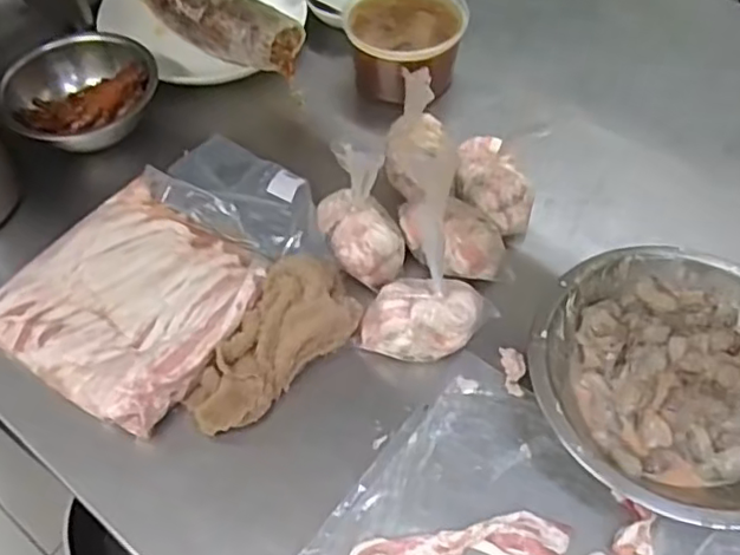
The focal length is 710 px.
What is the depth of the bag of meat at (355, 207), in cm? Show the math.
Opposite edges: (340, 141), (374, 291)
Actual span ≈ 14.6 cm
Apparent span = √((374 - 340)² + (291 - 141)²) = 154 px
Distance from the camera = focal length × actual span / apparent span = 710 × 14.6 / 154 = 67.3 cm
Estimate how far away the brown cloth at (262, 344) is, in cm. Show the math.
Opposite edges: (187, 411), (340, 274)
Actual span ≈ 18.5 cm
Apparent span = √((340 - 187)² + (411 - 274)²) = 205 px
Distance from the camera = focal length × actual span / apparent span = 710 × 18.5 / 205 = 64.1 cm
